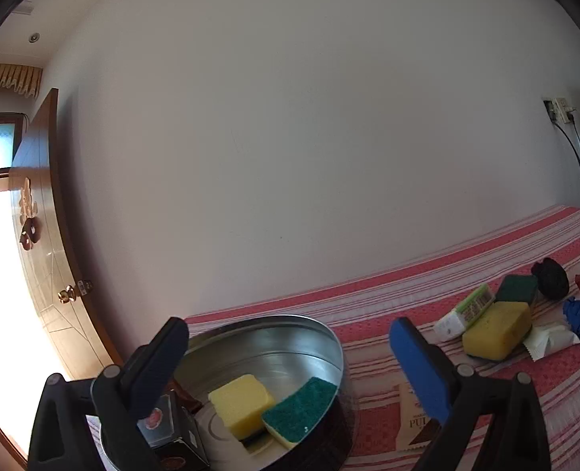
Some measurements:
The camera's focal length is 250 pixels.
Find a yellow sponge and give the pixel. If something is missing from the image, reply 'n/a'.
(241,403)

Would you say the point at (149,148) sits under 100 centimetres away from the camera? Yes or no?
yes

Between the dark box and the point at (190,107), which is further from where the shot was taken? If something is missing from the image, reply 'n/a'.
the point at (190,107)

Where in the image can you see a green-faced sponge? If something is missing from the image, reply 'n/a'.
(301,407)

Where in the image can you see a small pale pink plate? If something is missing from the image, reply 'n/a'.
n/a

